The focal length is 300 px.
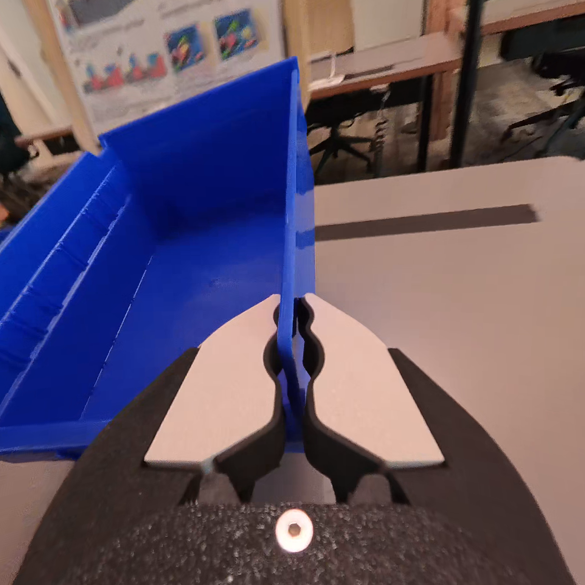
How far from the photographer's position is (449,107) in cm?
231.8

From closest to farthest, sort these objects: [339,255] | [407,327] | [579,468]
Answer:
[579,468] < [407,327] < [339,255]

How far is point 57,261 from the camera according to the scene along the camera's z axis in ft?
0.798

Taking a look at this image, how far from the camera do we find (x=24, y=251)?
222mm

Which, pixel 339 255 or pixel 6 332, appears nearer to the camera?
pixel 6 332

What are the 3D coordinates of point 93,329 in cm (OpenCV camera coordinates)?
(-16.6, 3.3, 25.4)

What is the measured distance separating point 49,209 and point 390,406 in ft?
0.957

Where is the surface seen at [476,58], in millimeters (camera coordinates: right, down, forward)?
(673, -844, 1184)

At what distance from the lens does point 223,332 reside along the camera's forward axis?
10.1cm

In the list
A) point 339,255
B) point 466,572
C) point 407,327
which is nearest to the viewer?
point 466,572

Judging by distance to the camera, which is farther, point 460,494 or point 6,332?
point 6,332

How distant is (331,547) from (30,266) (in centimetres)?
27.1

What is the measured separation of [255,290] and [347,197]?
363 millimetres

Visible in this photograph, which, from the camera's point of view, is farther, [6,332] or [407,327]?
[407,327]

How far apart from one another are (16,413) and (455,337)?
350 millimetres

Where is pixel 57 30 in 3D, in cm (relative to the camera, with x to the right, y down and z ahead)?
(-28.4, -31.3, 40.1)

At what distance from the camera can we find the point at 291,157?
0.593 ft

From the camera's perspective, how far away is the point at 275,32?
0.336m

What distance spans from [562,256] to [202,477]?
43.3cm

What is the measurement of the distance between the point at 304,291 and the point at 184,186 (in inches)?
10.27

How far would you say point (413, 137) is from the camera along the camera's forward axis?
8.474 ft

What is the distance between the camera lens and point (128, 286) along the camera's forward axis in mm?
300

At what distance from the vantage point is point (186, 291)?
28.3 cm
